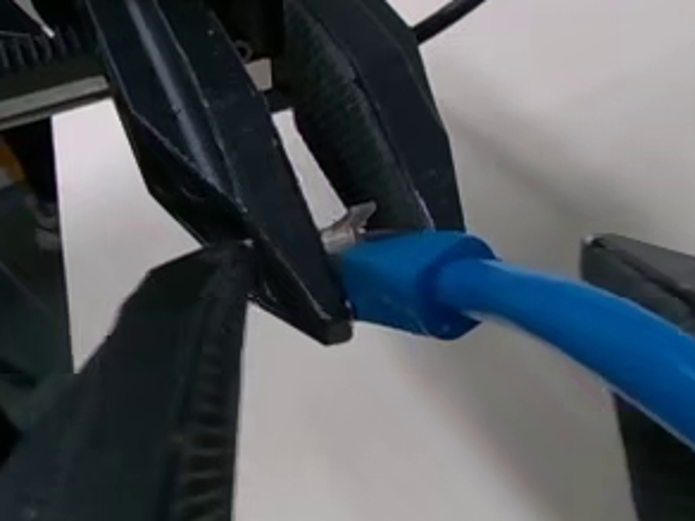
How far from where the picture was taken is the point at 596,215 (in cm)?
26.1

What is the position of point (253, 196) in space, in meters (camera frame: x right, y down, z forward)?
(-0.010, -0.007, 0.102)

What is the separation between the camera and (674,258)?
8.2 centimetres

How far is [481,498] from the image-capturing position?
21.8cm

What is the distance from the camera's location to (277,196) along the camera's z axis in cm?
10.3

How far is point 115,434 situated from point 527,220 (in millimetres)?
220

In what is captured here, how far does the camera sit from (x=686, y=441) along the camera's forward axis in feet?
0.212

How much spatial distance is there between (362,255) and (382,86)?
0.026 m

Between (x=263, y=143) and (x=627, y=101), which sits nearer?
(x=263, y=143)

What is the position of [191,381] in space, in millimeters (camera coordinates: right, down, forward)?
(-11, 9, 68)

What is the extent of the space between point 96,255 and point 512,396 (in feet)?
0.548

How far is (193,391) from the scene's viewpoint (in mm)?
68

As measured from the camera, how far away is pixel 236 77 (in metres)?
0.116

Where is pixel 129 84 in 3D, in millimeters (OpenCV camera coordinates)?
(-28, -23, 119)

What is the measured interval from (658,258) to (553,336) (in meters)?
0.014

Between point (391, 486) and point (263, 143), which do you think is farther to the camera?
point (391, 486)

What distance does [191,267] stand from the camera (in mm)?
83

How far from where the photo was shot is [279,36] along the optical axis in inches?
5.58

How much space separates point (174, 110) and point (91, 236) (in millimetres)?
243
